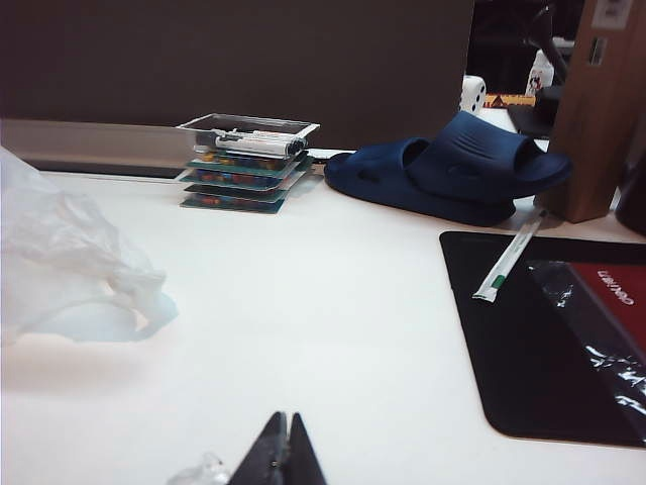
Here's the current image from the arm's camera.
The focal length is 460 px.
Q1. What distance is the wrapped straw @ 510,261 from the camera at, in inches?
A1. About 18 inches.

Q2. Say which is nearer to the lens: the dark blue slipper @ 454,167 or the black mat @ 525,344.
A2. The black mat.

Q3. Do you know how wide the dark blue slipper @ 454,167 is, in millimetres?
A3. About 94 millimetres.

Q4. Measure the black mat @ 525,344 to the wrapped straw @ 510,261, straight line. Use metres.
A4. About 0.12 metres.

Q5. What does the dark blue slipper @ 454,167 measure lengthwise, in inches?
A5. About 6 inches.

